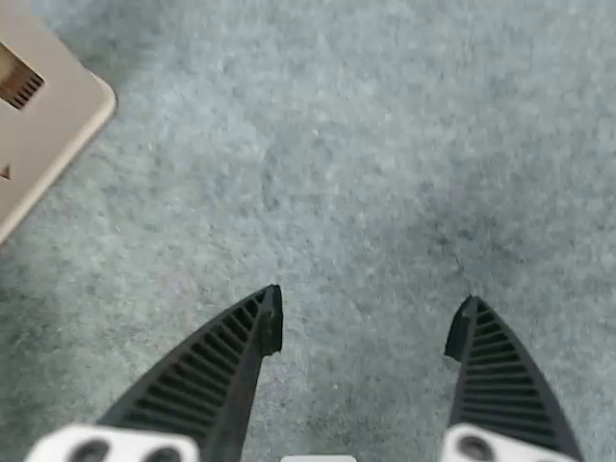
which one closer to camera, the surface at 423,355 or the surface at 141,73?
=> The surface at 423,355.
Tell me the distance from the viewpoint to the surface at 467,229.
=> About 27.2 cm.
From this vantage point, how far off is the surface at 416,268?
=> About 26.9 cm.
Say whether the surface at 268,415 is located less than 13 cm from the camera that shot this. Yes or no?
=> No.
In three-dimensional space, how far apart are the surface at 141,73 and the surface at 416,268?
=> About 23.2 cm.
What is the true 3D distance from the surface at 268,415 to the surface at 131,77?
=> About 24.5 cm.
